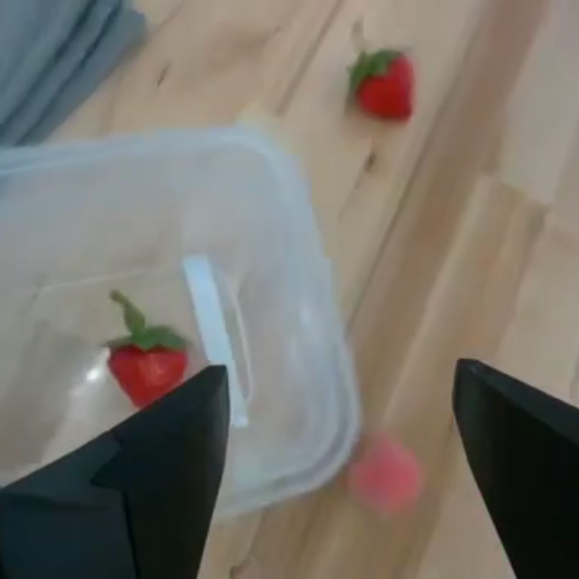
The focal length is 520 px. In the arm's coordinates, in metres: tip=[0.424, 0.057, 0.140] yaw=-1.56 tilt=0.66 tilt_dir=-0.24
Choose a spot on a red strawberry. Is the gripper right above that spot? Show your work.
Red strawberry: at (380, 71)
Where the gripper would land: (257, 421)
Error right in the image ≈ 0.055 m
Error up in the image ≈ 0.170 m
Image right, in the arm's axes = (cos(yaw), sin(yaw)) = (cos(-1.56), sin(-1.56)) = (0.011, -1.000)
Image up, in the arm's axes = (-sin(yaw), cos(yaw)) = (1.000, 0.011)
Move = error right * image right + error up * image up = 0.055 * (0.011, -1.000) + 0.170 * (1.000, 0.011) = (0.171, -0.053) m
Goal = tip + move = (0.424, 0.057) + (0.171, -0.053) = (0.595, 0.004) m
Length of the move = sqrt(0.171^2 + (-0.053)^2) = 0.179 m
Lined up (within 0.02 m)? 0.179 >= 0.02, so no
